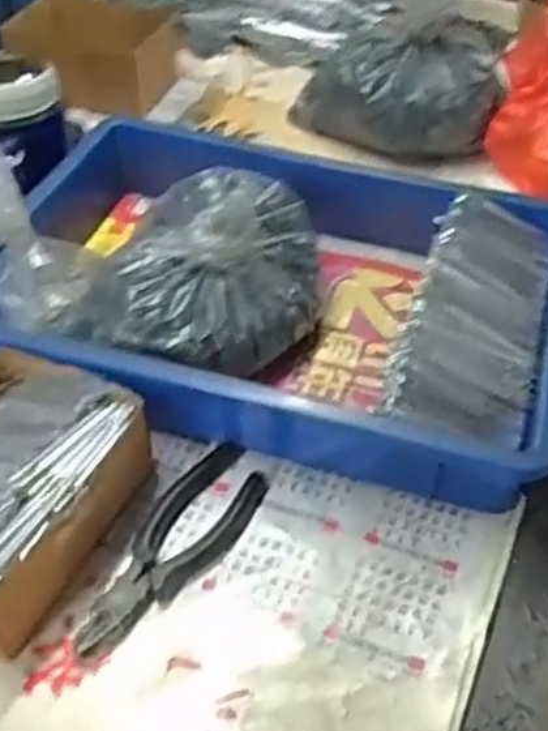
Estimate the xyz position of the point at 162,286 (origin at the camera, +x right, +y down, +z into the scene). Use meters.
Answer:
(-0.077, -0.055, 0.592)

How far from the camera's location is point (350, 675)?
48.0 cm

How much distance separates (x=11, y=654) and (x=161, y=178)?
1.470 ft

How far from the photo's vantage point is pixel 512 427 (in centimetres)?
53.2

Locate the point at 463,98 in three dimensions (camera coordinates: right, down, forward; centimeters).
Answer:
(18.1, -25.3, 78.6)

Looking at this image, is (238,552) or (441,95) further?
(441,95)

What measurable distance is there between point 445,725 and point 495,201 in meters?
0.396

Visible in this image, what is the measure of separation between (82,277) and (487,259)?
0.315 metres

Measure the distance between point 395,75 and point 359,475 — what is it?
0.412m

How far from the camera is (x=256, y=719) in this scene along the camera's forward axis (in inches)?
18.28

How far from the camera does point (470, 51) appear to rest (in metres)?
0.789

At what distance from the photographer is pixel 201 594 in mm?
518

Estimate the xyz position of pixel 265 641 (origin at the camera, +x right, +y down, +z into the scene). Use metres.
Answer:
(-0.005, 0.165, 0.496)

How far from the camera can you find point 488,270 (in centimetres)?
62.9

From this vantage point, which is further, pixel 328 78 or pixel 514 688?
pixel 328 78

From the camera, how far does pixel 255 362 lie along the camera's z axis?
1.971ft

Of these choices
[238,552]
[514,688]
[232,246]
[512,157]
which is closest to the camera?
[514,688]

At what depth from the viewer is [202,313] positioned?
59.3cm

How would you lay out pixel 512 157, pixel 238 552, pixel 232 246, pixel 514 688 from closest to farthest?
pixel 514 688 → pixel 238 552 → pixel 232 246 → pixel 512 157

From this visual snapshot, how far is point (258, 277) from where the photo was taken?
61.0cm

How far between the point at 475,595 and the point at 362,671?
8.6 centimetres

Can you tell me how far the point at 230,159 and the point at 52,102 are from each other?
0.153 m
